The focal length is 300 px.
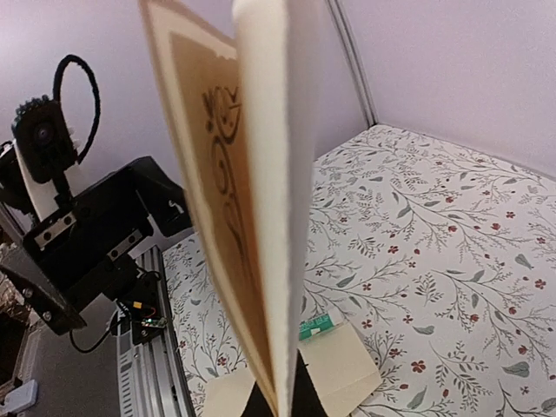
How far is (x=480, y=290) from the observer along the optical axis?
31.8 cm

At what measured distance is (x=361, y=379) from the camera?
29.9cm

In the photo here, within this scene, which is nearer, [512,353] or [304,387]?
[304,387]

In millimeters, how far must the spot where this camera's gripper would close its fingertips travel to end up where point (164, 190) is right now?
139

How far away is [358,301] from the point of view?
39.3cm

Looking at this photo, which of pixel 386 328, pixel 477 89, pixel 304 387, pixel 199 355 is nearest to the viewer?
pixel 304 387

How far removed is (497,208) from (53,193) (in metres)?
0.577

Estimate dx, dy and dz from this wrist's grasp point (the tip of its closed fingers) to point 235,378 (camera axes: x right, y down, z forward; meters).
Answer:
(-0.061, 0.185, 0.267)

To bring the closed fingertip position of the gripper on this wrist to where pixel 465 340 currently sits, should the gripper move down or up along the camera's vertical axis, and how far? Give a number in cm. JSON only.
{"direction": "down", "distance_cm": 10.6}

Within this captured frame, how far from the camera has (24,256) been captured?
132mm

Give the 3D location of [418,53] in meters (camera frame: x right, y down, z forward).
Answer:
(0.317, -0.349, 0.563)

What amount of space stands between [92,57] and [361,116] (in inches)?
29.95

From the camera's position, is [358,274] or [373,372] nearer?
[373,372]

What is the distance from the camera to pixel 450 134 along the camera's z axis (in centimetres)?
61.5

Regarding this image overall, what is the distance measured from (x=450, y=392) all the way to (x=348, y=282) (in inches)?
8.72

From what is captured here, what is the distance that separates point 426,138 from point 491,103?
209mm

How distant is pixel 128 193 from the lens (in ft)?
0.681

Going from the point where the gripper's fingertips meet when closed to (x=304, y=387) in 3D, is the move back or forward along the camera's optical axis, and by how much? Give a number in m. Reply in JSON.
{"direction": "back", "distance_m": 0.025}

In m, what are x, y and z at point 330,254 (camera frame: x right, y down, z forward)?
(0.086, 0.081, 0.487)

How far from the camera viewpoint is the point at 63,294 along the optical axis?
0.536 ft

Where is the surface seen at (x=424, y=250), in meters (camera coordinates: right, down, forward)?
(0.221, 0.067, 0.412)

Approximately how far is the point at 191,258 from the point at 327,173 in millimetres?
375

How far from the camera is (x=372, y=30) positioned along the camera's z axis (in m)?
0.641

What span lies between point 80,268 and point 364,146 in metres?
0.703

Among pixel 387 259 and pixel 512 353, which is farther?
pixel 387 259

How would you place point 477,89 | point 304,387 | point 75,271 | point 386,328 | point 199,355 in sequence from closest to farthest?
point 304,387, point 75,271, point 386,328, point 199,355, point 477,89

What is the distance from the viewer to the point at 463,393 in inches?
9.09
